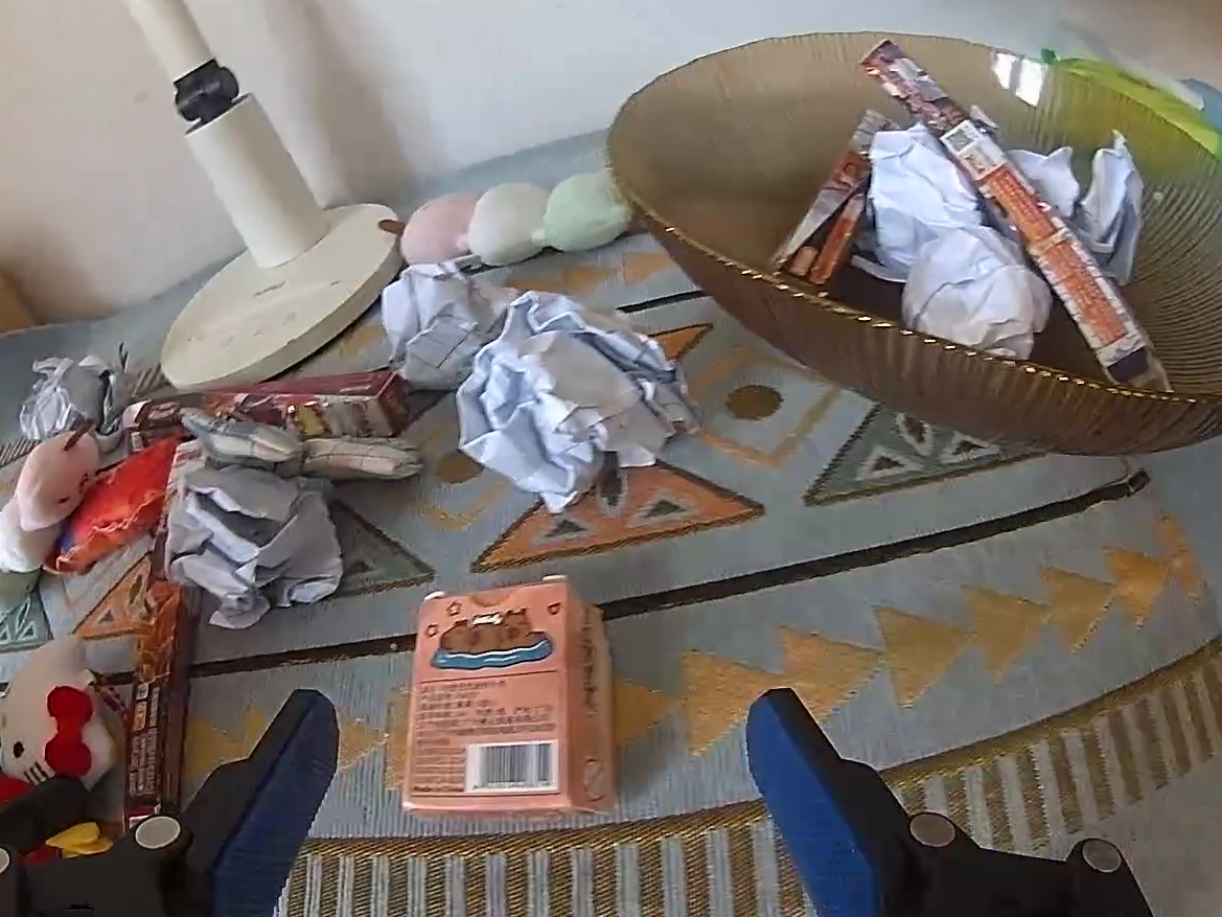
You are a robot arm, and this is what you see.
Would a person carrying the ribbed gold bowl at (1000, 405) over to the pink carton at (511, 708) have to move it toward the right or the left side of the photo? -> Left.
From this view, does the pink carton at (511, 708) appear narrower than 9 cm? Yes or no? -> Yes.
